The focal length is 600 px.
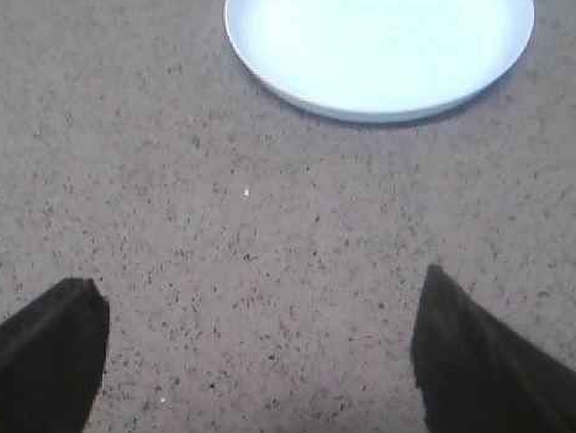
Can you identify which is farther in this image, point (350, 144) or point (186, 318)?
point (350, 144)

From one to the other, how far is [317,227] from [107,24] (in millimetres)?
208

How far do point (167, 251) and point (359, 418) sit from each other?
119 mm

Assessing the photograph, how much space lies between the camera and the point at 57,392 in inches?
3.72

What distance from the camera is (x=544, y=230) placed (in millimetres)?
298

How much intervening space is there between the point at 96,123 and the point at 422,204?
0.189 meters

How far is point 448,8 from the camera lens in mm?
384

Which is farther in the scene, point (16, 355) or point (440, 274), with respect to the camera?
point (440, 274)

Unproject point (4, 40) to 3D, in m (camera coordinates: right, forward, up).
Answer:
(-0.186, 0.387, 0.116)

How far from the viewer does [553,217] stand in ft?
0.988

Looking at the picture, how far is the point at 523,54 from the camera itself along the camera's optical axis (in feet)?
1.184

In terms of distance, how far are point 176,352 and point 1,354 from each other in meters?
0.196

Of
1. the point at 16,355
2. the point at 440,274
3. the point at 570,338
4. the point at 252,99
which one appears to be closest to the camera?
the point at 16,355

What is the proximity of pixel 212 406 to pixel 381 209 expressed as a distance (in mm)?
125

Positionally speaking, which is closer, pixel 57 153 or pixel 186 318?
pixel 186 318

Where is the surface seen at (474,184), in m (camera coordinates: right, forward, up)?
(0.095, 0.314, 0.017)

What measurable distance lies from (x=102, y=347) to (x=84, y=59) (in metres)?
0.305

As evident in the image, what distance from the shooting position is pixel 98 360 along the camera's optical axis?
109 mm

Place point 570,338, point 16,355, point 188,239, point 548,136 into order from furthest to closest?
point 548,136 > point 188,239 > point 570,338 > point 16,355

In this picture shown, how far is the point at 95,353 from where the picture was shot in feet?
0.354

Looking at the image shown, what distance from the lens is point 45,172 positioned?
329 mm

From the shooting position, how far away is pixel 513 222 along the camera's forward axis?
11.83 inches

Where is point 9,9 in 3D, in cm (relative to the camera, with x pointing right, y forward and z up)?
(-19.1, 40.4, 14.2)
